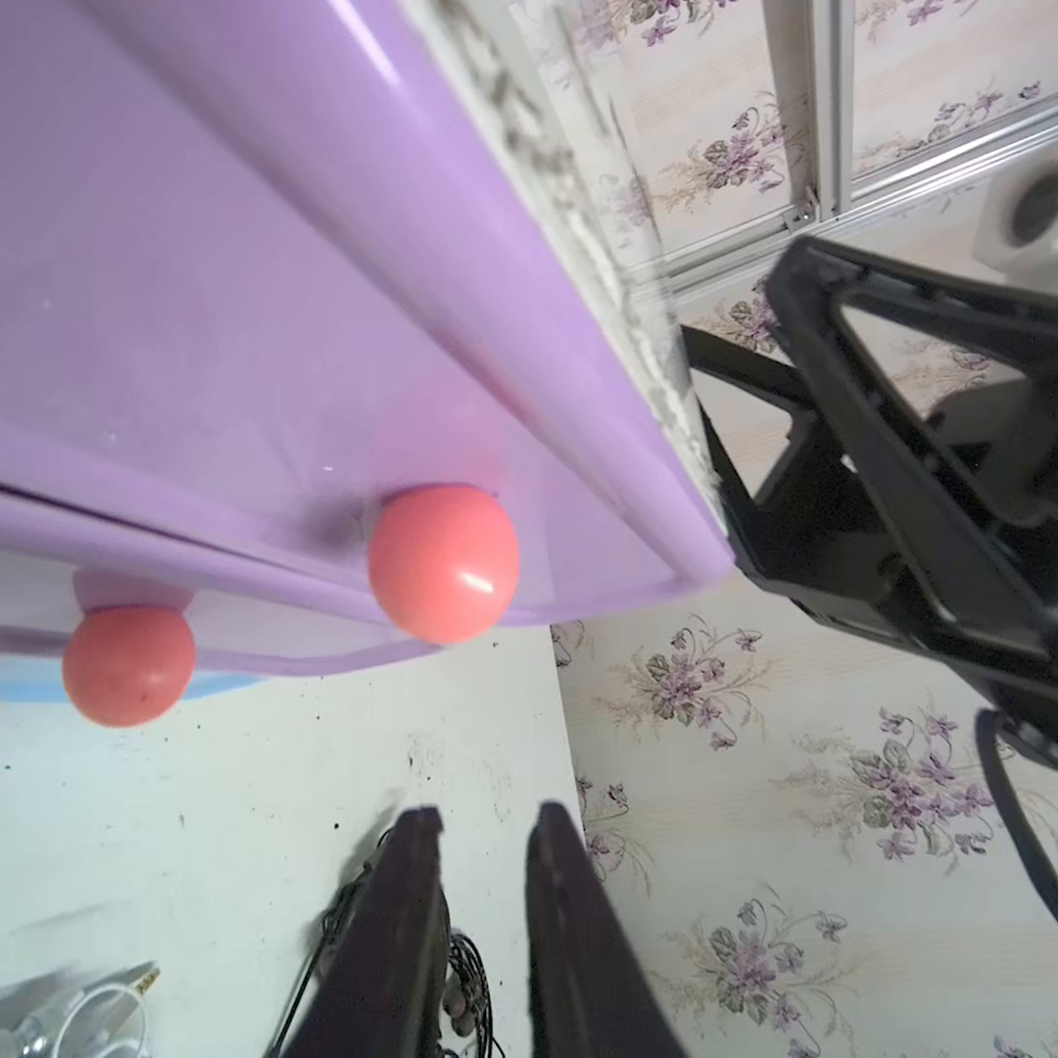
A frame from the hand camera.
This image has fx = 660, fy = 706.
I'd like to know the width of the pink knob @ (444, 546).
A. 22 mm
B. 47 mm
A
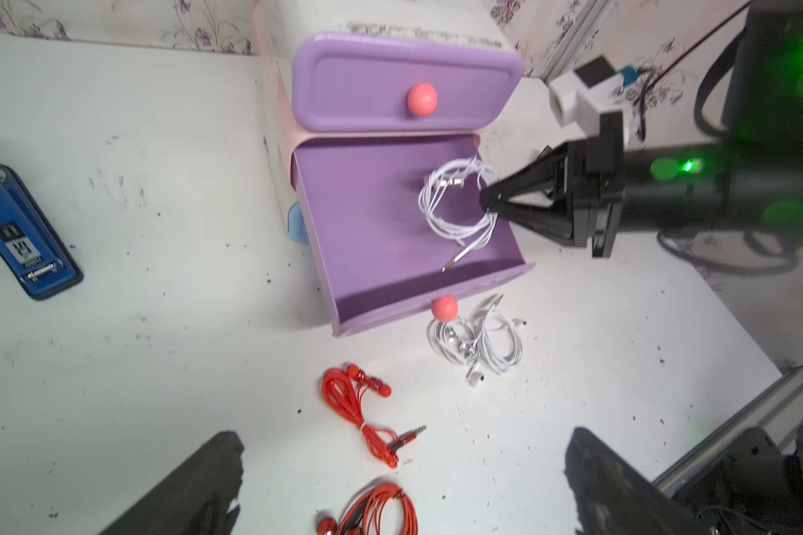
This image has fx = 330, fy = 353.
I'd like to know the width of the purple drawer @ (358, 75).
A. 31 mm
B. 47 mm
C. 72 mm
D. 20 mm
C
